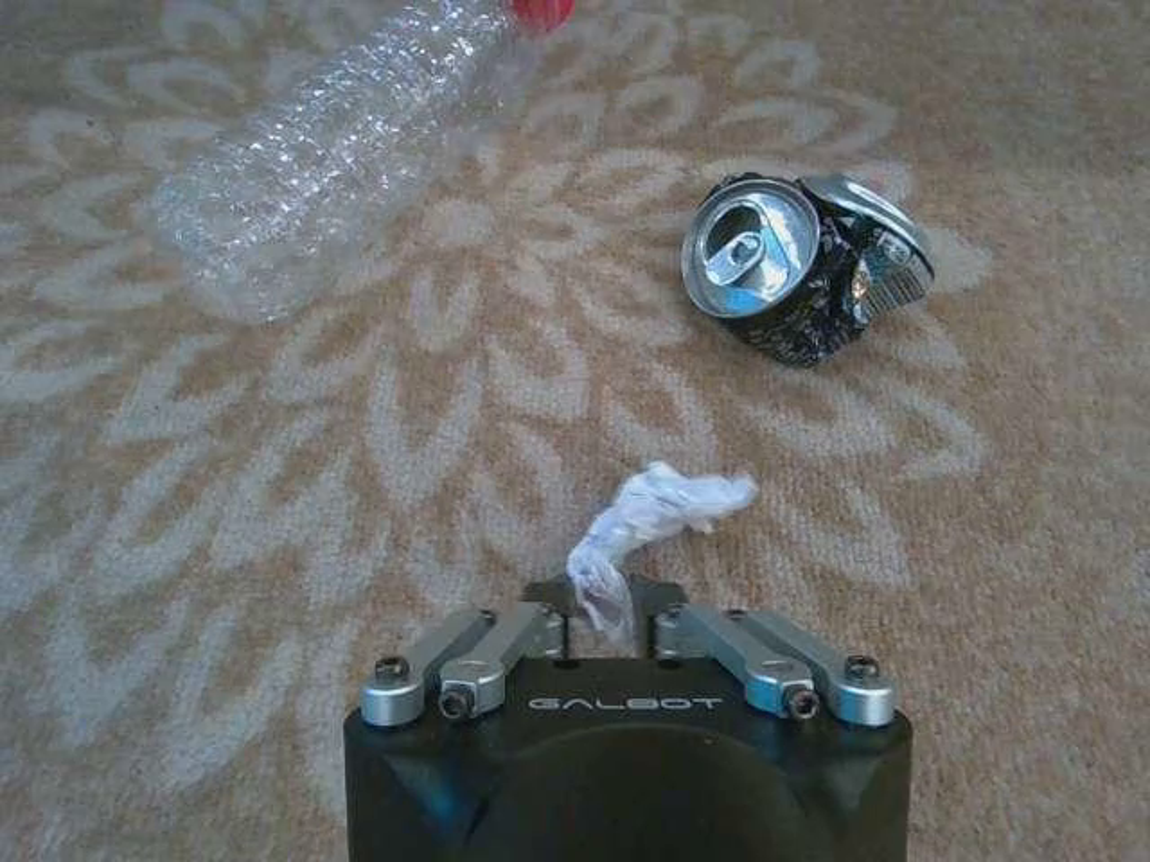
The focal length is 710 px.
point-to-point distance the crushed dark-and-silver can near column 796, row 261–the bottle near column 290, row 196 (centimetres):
20.8
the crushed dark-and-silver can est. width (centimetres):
8.0
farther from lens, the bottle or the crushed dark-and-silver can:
bottle
